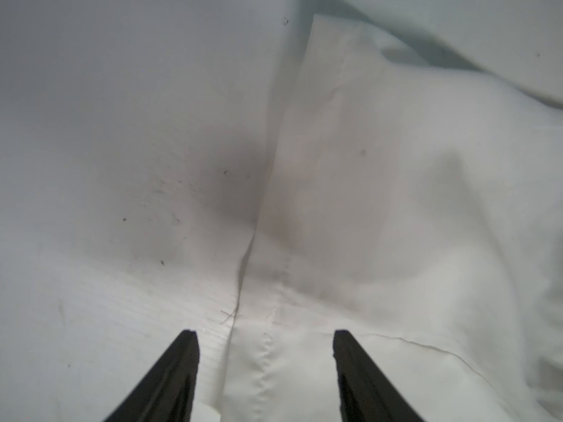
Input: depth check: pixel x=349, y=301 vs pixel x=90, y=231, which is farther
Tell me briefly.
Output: Pixel x=349, y=301 is more distant.
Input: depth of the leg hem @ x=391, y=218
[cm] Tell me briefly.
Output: Around 14 cm.
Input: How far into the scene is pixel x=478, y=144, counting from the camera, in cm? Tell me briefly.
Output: About 15 cm from the camera.
